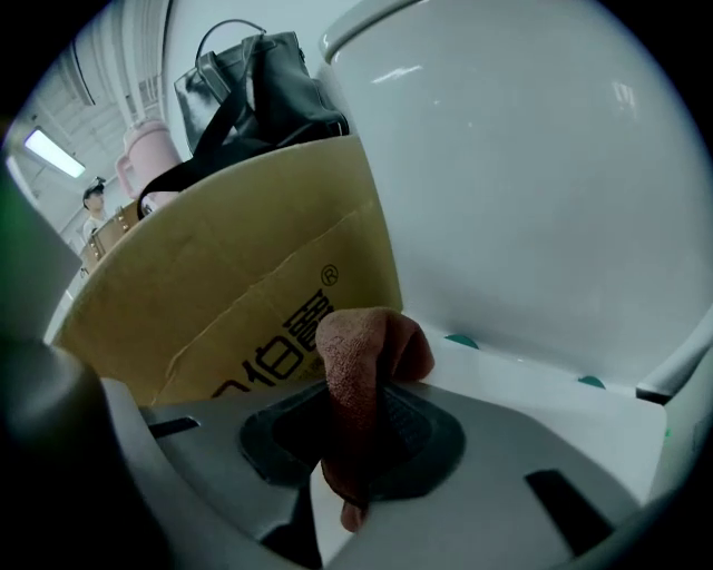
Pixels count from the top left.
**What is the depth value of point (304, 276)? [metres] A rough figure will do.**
0.23

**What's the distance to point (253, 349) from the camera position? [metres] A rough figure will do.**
0.19

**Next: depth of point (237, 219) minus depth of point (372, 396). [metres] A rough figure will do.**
0.06

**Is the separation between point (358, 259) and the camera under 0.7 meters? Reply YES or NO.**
YES

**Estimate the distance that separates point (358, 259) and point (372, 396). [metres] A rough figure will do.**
0.24

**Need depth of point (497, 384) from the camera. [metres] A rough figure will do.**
0.10

